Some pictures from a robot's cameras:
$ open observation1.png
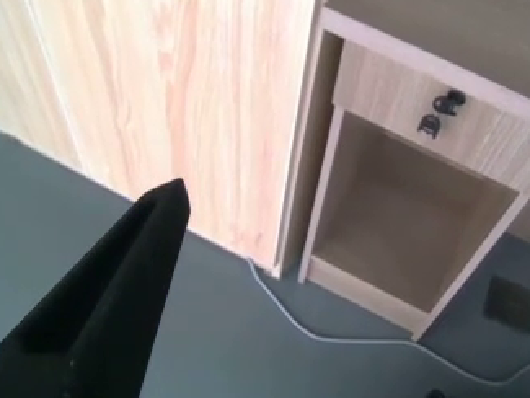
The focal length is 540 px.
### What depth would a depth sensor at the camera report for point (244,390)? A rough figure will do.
107 cm

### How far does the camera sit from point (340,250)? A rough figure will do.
110 cm

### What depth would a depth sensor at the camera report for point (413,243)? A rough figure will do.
112 cm

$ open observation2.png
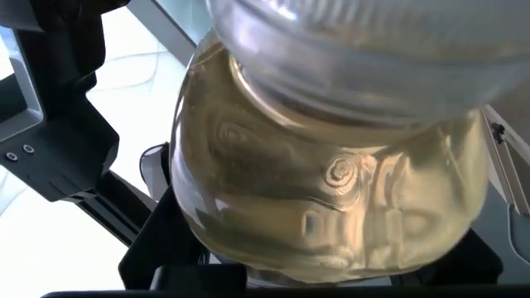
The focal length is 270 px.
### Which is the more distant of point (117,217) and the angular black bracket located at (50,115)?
Point (117,217)

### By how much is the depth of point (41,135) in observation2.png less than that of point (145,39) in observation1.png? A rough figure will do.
61 cm

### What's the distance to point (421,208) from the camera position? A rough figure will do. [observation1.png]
117 cm

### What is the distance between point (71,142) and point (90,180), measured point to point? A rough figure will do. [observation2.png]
4 cm

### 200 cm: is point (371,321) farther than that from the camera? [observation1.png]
No

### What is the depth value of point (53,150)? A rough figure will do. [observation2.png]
22 cm

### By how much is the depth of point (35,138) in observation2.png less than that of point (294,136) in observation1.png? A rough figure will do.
56 cm

